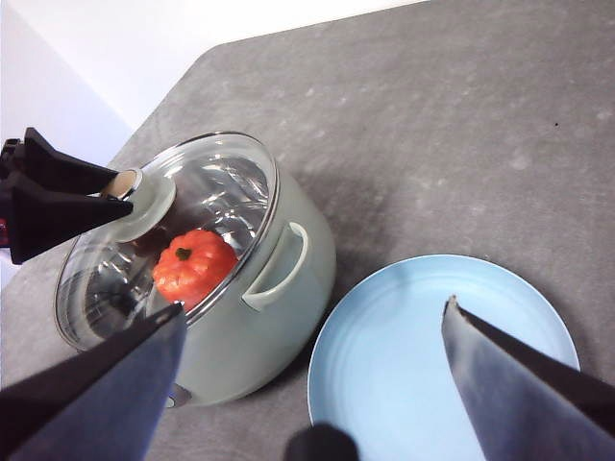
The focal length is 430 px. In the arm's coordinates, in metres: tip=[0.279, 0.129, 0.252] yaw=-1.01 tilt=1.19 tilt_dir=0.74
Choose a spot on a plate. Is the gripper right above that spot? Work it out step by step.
Plate: pixel (423, 354)
Where the gripper would land: below the picture
Gap right in the picture ~ -0.001 m
Gap up in the picture ~ 0.102 m
Picture right, in the arm's axes = (cos(yaw), sin(yaw)) = (cos(-1.01), sin(-1.01)) = (0.532, -0.847)
Picture up, in the arm's axes = (-sin(yaw), cos(yaw)) = (0.847, 0.532)
Move = gap right * picture right + gap up * picture up = -0.001 * (0.532, -0.847) + 0.102 * (0.847, 0.532) = (0.086, 0.055) m
Goal = tip + move = (0.279, 0.129) + (0.086, 0.055) = (0.365, 0.184) m
Length of the move = sqrt(0.086**2 + 0.055**2) = 0.102 m
Lined up (within 0.02 m)? 0.102 >= 0.02, so no
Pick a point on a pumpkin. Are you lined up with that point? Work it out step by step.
Pumpkin: pixel (195, 267)
Where the gripper would land: below the picture
Gap right in the picture ~ -0.175 m
Gap up in the picture ~ 0.178 m
Picture right, in the arm's axes = (cos(yaw), sin(yaw)) = (cos(-1.01), sin(-1.01)) = (0.532, -0.847)
Picture up, in the arm's axes = (-sin(yaw), cos(yaw)) = (0.847, 0.532)
Move = gap right * picture right + gap up * picture up = -0.175 * (0.532, -0.847) + 0.178 * (0.847, 0.532) = (0.058, 0.243) m
Goal = tip + move = (0.279, 0.129) + (0.058, 0.243) = (0.337, 0.372) m
Length of the move = sqrt(0.058**2 + 0.243**2) = 0.250 m
Lined up (within 0.02 m)? 0.250 >= 0.02, so no
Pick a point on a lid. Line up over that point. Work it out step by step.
Lid: pixel (220, 183)
Where the gripper would land: below the picture
Gap right in the picture ~ -0.167 m
Gap up in the picture ~ 0.290 m
Picture right, in the arm's axes = (cos(yaw), sin(yaw)) = (cos(-1.01), sin(-1.01)) = (0.532, -0.847)
Picture up, in the arm's axes = (-sin(yaw), cos(yaw)) = (0.847, 0.532)
Move = gap right * picture right + gap up * picture up = -0.167 * (0.532, -0.847) + 0.290 * (0.847, 0.532) = (0.157, 0.296) m
Goal = tip + move = (0.279, 0.129) + (0.157, 0.296) = (0.436, 0.425) m
Length of the move = sqrt(0.157**2 + 0.296**2) = 0.335 m
Lined up before the move (within 0.02 m)? 0.335 >= 0.02, so no
